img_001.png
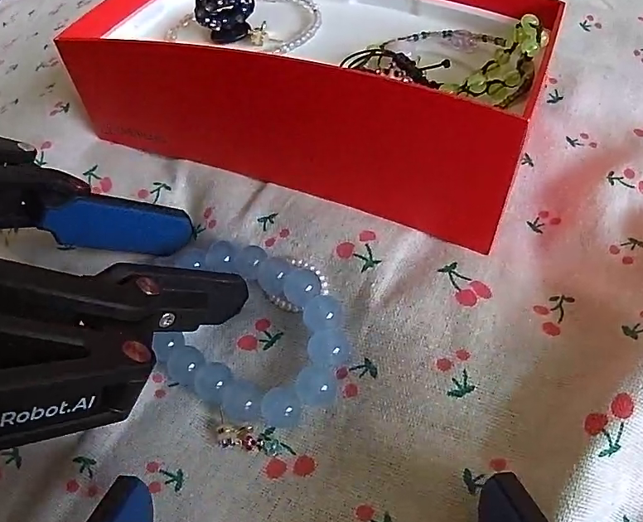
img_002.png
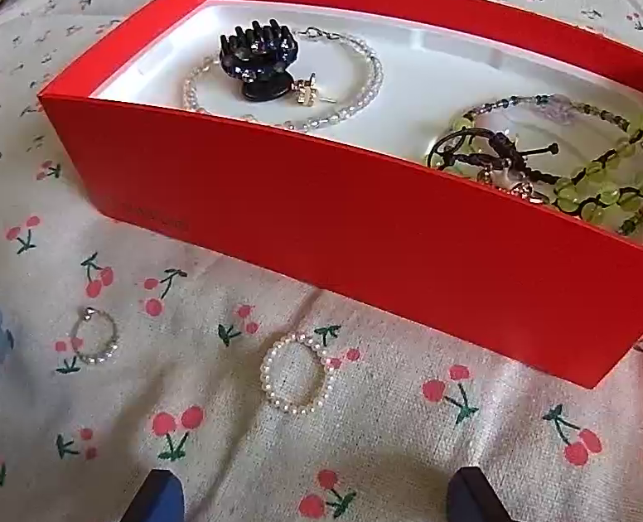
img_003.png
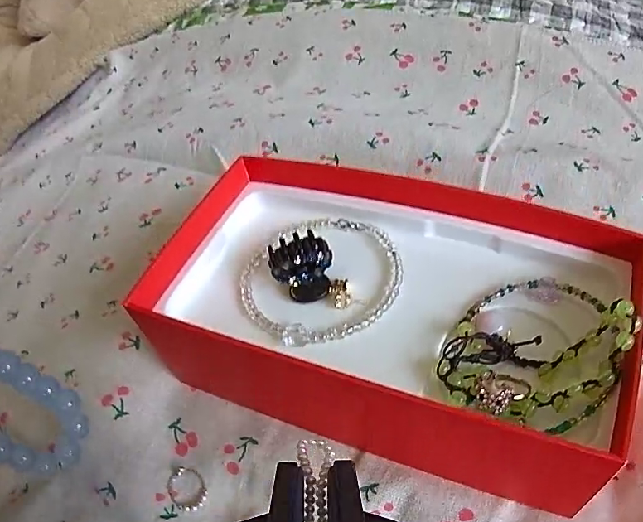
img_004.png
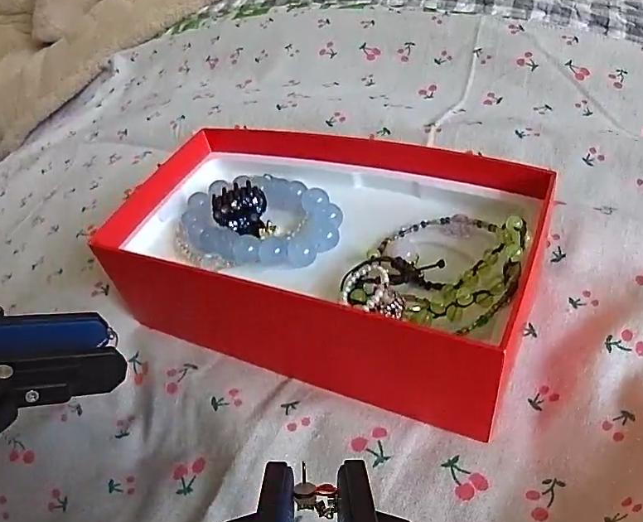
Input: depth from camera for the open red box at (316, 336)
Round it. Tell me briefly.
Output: I'd estimate 17 centimetres.
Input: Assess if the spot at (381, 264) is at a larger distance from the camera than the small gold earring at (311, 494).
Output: yes
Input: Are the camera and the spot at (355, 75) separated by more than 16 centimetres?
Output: yes
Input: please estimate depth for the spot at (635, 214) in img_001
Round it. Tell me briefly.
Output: Around 16 centimetres.
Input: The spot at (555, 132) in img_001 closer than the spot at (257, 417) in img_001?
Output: no
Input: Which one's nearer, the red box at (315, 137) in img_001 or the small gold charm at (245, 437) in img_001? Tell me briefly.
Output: Looks like the small gold charm.
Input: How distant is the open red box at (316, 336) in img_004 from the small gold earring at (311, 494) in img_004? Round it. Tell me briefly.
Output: That's roughly 7 centimetres.
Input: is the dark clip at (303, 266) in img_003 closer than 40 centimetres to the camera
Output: yes
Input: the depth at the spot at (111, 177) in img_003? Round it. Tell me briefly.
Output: Close to 35 centimetres.
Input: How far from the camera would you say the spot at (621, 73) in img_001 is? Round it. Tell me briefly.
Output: I'd estimate 21 centimetres.
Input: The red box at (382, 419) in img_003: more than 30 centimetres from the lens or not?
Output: no
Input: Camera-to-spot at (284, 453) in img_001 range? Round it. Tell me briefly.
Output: About 13 centimetres.
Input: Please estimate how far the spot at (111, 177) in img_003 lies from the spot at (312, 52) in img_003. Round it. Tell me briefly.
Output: Just about 18 centimetres.
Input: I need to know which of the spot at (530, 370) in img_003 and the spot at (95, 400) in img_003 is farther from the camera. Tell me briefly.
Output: The spot at (95, 400) in img_003, it's more distant.
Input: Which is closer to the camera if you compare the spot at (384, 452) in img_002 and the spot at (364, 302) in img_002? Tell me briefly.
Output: The spot at (384, 452) in img_002 is the nearer one.
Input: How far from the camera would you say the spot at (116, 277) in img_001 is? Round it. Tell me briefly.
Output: Depth: 12 centimetres.
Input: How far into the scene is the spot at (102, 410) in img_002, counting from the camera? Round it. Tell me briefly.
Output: It's 13 centimetres away.
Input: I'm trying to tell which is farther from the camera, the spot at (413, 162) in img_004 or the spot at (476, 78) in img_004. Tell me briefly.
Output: That's the spot at (476, 78) in img_004.
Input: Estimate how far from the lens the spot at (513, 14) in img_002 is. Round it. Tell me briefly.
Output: 15 centimetres, roughly.
